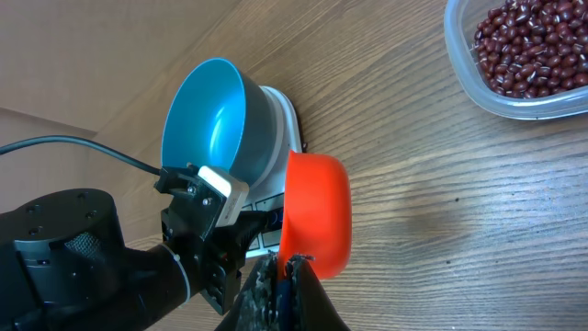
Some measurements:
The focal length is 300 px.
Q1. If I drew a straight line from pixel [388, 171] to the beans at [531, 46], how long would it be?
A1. 14.3 centimeters

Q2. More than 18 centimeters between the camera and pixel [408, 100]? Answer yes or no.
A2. yes

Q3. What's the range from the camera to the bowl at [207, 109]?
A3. 40.4 centimeters

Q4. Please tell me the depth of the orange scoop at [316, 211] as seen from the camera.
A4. 11.5 centimeters

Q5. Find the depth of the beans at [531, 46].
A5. 19.5 centimeters

